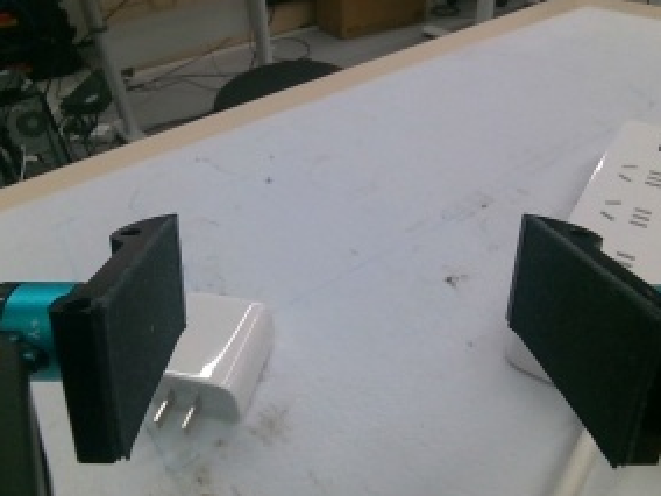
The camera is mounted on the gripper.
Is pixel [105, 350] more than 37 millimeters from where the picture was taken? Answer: yes
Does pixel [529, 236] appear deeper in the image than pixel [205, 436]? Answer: no
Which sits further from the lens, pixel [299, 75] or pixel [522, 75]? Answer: pixel [299, 75]
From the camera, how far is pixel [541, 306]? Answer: 98 millimeters
